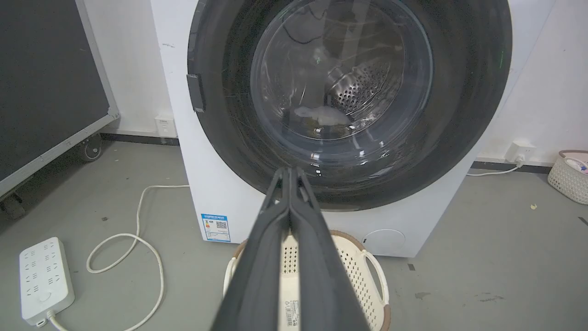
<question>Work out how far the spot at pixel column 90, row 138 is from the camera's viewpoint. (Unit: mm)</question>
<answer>Depth: 971mm.</answer>
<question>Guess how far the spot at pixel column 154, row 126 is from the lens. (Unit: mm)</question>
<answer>Depth: 1089mm.</answer>
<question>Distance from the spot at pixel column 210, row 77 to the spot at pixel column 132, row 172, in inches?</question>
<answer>Close to 32.3in.</answer>
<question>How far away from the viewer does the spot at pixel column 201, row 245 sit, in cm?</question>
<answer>About 66.5cm.</answer>
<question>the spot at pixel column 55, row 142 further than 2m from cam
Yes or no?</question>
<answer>no</answer>
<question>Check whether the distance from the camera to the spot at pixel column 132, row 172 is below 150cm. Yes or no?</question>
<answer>yes</answer>
